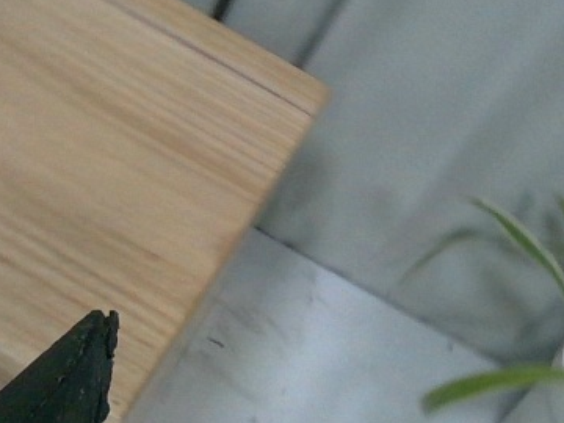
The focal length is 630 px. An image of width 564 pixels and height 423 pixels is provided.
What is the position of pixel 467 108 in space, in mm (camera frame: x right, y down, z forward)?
(133, -73, 440)

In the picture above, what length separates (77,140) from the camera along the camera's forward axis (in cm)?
27.9

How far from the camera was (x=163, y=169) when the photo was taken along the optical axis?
0.288 meters

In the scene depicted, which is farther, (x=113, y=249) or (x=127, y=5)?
(x=127, y=5)

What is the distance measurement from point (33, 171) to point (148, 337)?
0.087 metres

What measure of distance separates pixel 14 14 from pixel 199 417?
29.2 cm

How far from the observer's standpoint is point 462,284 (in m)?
0.548

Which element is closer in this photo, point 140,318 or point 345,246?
point 140,318

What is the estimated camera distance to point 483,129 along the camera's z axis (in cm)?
44.6

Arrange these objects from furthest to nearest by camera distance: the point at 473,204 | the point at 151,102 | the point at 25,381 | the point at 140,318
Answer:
the point at 473,204
the point at 151,102
the point at 140,318
the point at 25,381

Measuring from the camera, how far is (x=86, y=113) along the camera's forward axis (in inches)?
11.59

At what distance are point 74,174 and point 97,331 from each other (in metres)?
0.182

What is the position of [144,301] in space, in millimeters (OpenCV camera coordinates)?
(-51, 33, 235)

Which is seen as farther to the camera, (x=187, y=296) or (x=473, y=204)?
(x=473, y=204)

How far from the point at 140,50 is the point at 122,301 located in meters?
0.173

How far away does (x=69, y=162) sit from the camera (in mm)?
268

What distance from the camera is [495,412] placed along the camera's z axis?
56.0 centimetres

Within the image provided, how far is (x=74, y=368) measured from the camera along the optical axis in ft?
0.282

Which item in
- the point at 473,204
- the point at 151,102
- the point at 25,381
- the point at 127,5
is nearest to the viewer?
the point at 25,381

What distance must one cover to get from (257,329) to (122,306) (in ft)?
0.996

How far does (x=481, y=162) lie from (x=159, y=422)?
0.297m

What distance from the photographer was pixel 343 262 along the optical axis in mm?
586

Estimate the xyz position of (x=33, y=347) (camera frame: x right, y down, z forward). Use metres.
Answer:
(-0.080, 0.044, 0.205)
